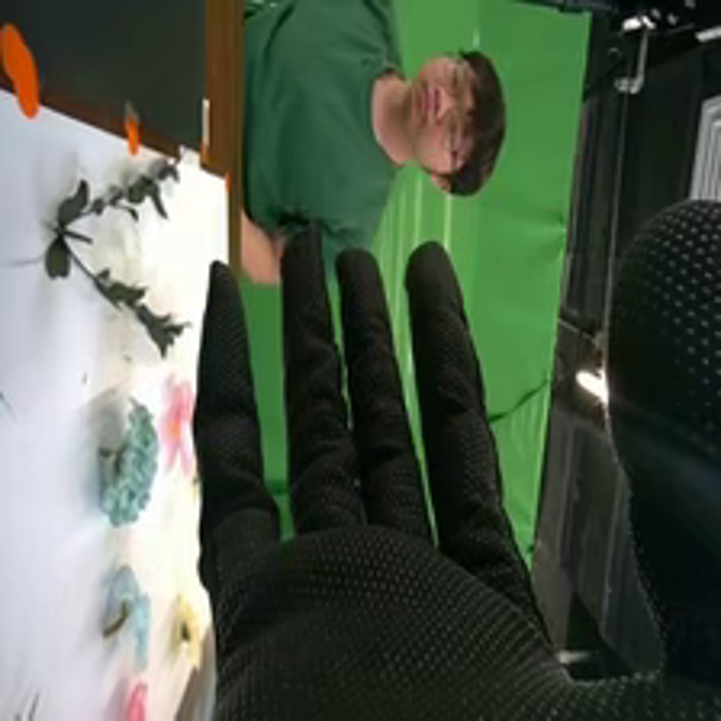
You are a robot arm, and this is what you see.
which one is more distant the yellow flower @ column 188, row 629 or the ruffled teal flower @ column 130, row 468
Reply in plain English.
In this photo, of the yellow flower @ column 188, row 629 and the ruffled teal flower @ column 130, row 468, the more distant one is the yellow flower.
